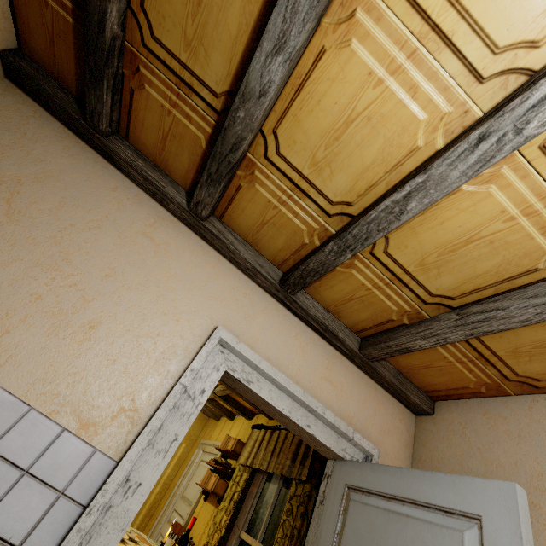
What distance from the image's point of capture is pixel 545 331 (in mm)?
1510

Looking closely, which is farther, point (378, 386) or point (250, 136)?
point (378, 386)

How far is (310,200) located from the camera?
1.61 metres

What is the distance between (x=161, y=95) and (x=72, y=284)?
3.91 ft

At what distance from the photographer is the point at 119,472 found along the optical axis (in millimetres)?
1259

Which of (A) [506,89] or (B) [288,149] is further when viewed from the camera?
(B) [288,149]

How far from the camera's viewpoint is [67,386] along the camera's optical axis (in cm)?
134

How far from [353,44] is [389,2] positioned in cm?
16

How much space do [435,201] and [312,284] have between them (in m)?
1.04

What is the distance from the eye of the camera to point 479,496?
120cm

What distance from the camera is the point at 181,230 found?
204 centimetres

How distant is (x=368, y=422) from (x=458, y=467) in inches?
24.4

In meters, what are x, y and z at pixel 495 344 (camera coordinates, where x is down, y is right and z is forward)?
(0.45, 1.39, 1.71)

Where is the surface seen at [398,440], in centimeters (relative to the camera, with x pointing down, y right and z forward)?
(136, 102, 222)

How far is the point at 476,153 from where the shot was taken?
104 cm

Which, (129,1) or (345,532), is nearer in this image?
(129,1)

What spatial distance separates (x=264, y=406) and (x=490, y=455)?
1.53 meters

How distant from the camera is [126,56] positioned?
1.51 meters

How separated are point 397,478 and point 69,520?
1614 millimetres

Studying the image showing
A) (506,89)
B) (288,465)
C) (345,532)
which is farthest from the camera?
(288,465)

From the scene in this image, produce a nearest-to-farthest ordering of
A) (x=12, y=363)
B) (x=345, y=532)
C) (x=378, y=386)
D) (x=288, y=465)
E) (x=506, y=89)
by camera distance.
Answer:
(x=506, y=89) → (x=12, y=363) → (x=345, y=532) → (x=378, y=386) → (x=288, y=465)

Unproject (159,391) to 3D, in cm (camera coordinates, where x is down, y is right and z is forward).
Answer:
(66, -64, 152)

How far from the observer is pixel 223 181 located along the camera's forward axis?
5.41 feet
